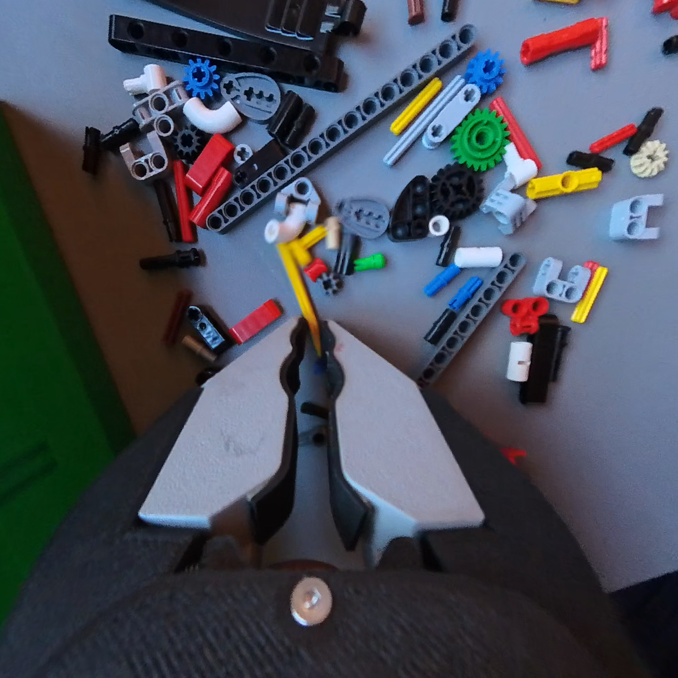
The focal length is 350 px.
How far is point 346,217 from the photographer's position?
0.15 m

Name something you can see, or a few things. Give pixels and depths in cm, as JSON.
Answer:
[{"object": "grey table", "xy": [644, 390], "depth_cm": 16.6}, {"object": "thin yellow axle", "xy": [294, 281], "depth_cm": 14.6}]

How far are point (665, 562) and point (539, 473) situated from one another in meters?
0.08

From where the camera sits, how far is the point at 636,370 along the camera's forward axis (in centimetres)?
16.4

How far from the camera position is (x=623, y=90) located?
147 millimetres

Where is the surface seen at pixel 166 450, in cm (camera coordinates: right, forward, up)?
(-3.8, 7.4, -2.5)

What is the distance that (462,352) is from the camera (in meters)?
0.16

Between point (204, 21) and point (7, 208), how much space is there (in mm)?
100

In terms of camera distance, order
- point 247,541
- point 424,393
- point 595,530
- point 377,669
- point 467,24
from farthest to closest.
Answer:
1. point 595,530
2. point 467,24
3. point 424,393
4. point 247,541
5. point 377,669

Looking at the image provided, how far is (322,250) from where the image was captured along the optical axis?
0.15 metres

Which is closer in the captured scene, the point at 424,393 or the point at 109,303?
the point at 424,393

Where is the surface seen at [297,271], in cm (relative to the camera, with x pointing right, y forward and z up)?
(-1.8, 14.7, 2.8)

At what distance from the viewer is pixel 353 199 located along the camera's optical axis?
146 mm

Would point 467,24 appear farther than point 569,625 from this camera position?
Yes

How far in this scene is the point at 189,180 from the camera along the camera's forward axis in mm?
137

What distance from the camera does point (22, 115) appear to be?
0.14 meters

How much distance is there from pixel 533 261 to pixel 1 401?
0.636 ft

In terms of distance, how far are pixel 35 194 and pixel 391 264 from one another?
0.494ft
